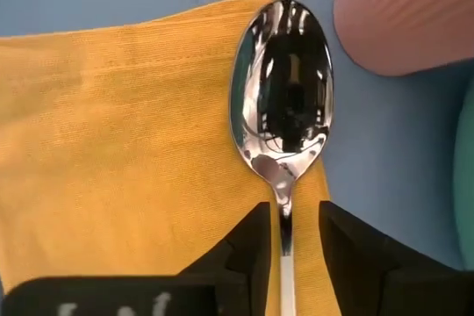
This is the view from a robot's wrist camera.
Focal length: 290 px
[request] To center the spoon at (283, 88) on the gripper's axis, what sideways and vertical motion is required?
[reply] 0.1 in to the left, then 1.8 in up
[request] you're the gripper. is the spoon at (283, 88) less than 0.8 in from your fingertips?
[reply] no
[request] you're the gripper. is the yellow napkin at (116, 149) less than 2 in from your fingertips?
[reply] no
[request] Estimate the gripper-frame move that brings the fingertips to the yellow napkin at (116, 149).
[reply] 2.7 in to the left, then 0.9 in up, then 0.2 in forward
